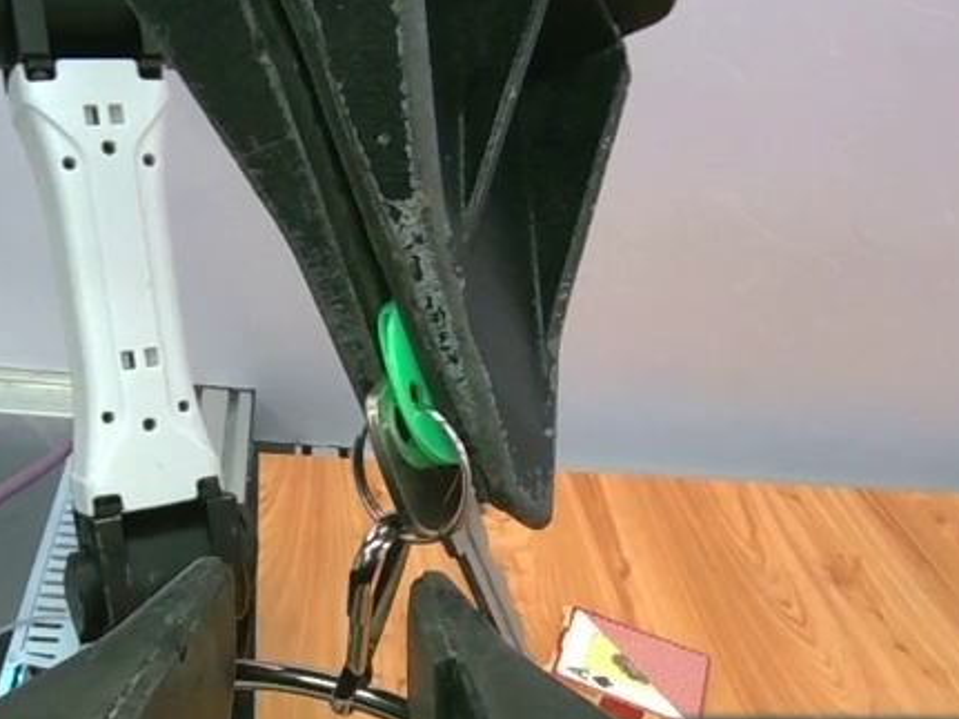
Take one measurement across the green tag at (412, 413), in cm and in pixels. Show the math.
Actual size: about 1.8 cm
Edges: (376, 332), (436, 466)
Apparent size = sqrt((436 - 376)^2 + (466 - 332)^2) = 147 px
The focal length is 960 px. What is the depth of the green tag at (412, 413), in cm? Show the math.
Depth = focal length * actual size / apparent size = 960 * 1.8 / 147 = 11.8 cm
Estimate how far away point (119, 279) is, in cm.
41.8
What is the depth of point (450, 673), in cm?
9.8
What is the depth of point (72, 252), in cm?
40.9
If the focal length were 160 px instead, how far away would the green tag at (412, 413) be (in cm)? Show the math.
Depth = focal length * actual size / apparent size = 160 * 1.8 / 147 = 2.0 cm
